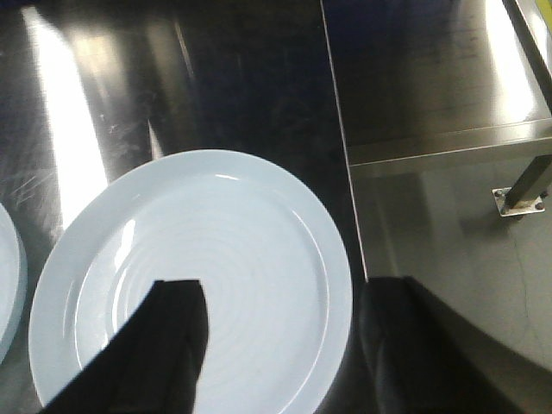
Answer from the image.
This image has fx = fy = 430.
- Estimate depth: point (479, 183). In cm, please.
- 111.4 cm
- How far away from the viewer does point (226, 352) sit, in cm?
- 24.2 cm
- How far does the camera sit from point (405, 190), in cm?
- 115.3 cm
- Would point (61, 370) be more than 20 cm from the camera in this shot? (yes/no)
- Yes
